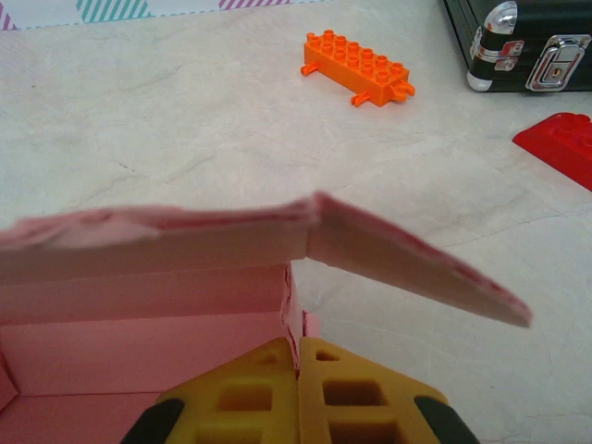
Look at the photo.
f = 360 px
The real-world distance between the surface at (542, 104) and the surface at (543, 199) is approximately 0.101 metres.
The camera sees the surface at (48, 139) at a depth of 0.301 metres.
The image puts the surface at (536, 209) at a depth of 0.222 metres.
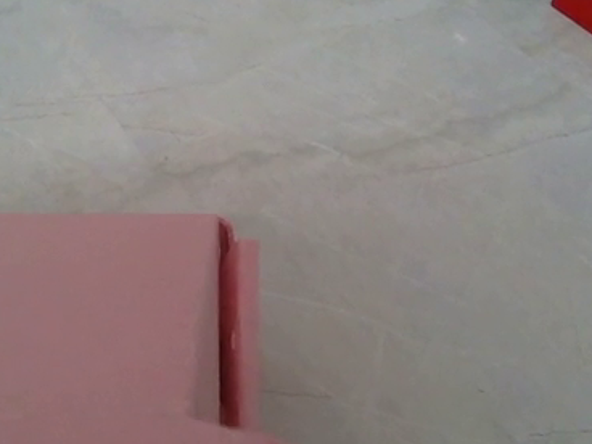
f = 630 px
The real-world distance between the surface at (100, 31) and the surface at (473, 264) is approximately 0.164 metres.
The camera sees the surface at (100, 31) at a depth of 0.245 metres.
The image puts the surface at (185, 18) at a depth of 0.253 metres.
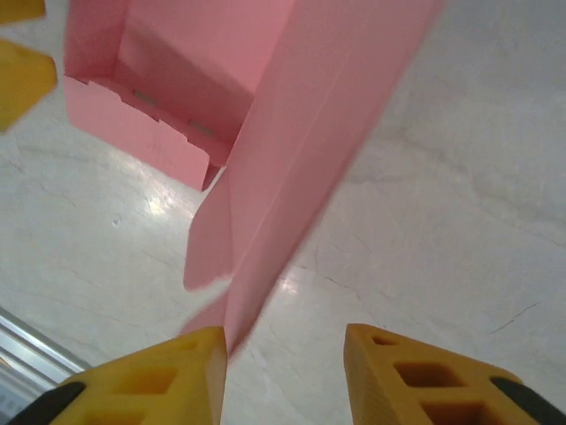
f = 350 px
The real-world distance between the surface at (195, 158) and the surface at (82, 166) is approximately 0.123 metres.
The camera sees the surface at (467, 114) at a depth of 0.224 metres.
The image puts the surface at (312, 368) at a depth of 0.315 metres.
